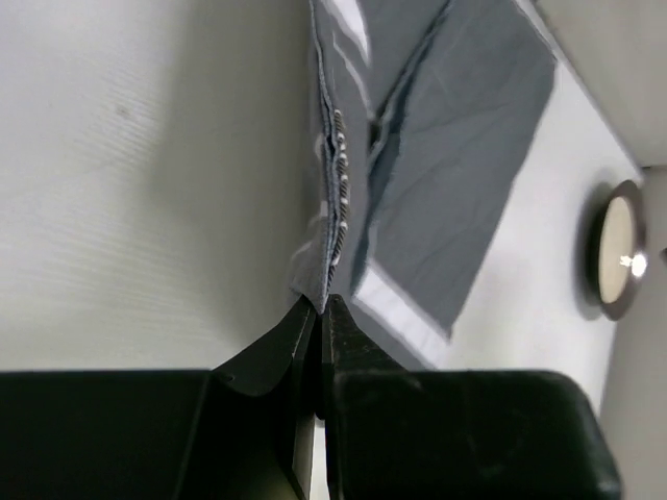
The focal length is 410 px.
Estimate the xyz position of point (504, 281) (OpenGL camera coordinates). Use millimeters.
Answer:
(190, -29, -459)

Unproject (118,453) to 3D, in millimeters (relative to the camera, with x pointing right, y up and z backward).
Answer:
(-16, -15, -30)

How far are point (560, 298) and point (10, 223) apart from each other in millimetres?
603

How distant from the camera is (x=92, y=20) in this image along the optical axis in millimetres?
194

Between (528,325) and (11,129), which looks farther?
(528,325)

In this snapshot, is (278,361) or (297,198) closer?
(278,361)

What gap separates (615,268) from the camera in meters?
0.71

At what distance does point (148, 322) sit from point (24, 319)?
0.05 meters

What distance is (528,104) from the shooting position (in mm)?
449

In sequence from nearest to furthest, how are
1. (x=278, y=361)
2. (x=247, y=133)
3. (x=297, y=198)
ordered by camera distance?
(x=278, y=361)
(x=247, y=133)
(x=297, y=198)

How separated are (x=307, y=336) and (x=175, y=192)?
0.16 meters

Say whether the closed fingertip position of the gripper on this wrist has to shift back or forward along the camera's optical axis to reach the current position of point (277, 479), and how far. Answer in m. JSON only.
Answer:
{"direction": "back", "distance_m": 0.086}

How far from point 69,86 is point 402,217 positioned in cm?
23.9

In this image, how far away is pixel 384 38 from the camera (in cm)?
31.0

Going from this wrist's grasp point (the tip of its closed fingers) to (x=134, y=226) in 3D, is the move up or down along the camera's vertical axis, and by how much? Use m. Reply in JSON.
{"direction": "up", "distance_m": 0.032}

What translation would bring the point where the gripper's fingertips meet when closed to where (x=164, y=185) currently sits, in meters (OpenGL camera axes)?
(-0.087, 0.054, -0.070)

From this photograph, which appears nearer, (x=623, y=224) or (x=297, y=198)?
(x=297, y=198)

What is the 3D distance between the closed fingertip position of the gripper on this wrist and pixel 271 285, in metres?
0.12

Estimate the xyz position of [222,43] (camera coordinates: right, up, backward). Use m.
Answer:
(-0.065, 0.122, -0.231)

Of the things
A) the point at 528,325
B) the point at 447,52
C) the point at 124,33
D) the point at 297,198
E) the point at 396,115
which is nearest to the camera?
the point at 124,33

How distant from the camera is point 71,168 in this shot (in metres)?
0.19

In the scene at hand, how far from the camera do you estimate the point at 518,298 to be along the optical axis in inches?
19.00

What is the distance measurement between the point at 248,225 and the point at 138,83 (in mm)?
94

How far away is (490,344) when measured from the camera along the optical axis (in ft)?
1.48

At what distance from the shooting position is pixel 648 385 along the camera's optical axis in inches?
28.77

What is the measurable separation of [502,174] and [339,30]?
0.801 ft

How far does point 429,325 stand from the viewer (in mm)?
375
